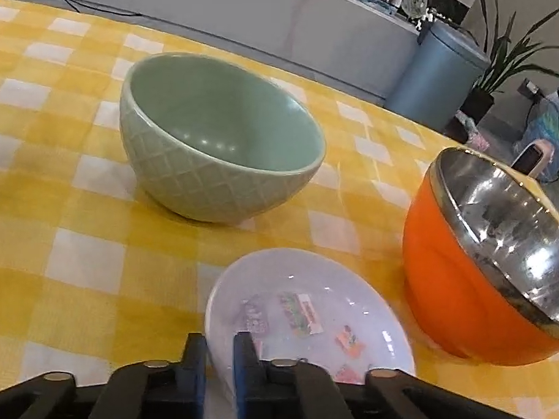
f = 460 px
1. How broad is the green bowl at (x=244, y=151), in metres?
That'd be about 0.087 metres.
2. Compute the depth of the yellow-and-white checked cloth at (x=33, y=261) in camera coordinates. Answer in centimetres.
About 17.7 centimetres.
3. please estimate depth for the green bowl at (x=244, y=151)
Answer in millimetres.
Roughly 249 millimetres.
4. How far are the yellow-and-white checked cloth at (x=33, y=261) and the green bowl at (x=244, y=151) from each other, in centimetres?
About 12.9 centimetres.
